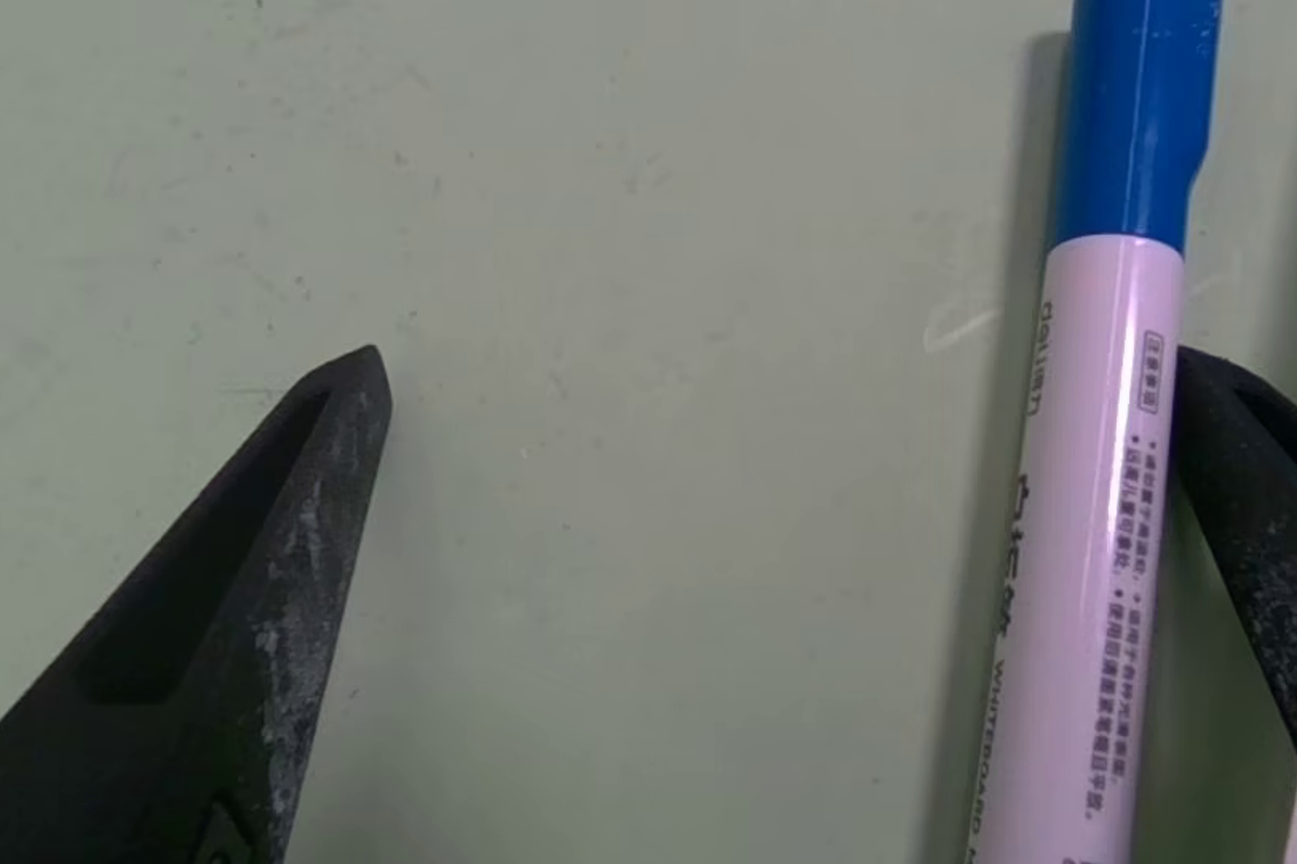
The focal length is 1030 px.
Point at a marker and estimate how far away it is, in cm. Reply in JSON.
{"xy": [1062, 730], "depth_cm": 10.4}
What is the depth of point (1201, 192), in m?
0.128
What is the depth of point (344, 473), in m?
0.108
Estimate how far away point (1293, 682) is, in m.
0.092
